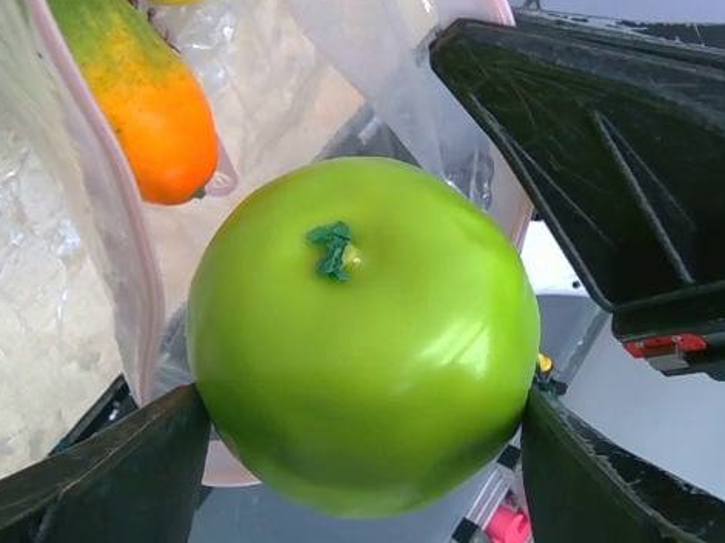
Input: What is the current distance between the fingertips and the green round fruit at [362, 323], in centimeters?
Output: 3.9 centimetres
